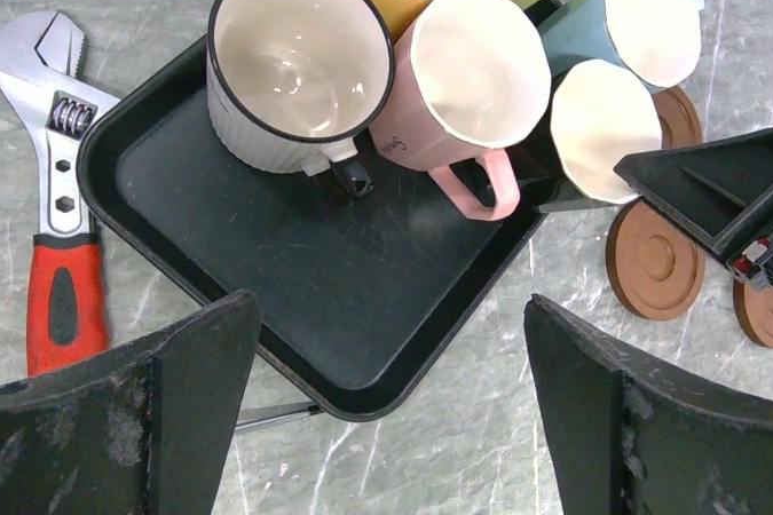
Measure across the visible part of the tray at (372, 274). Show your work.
Physical size ≈ 24.1 cm
Opposite edges: (139, 88), (457, 331)
Size in the image = √((457 − 139)² + (331 − 88)²) = 400 px
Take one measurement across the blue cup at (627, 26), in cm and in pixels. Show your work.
Physical size ≈ 9.8 cm
Opposite edges: (546, 21), (700, 32)
Size in the image = √((700 − 546)² + (32 − 21)²) = 154 px
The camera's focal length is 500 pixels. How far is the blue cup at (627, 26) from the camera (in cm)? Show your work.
Distance from the camera = focal length × physical size / size in the image = 500 × 9.8 / 154 = 31.8 cm
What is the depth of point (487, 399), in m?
0.37
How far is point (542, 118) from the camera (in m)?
0.27
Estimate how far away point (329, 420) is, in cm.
32.4
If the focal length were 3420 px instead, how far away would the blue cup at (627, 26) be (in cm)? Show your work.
Distance from the camera = focal length × physical size / size in the image = 3420 × 9.8 / 154 = 217.6 cm
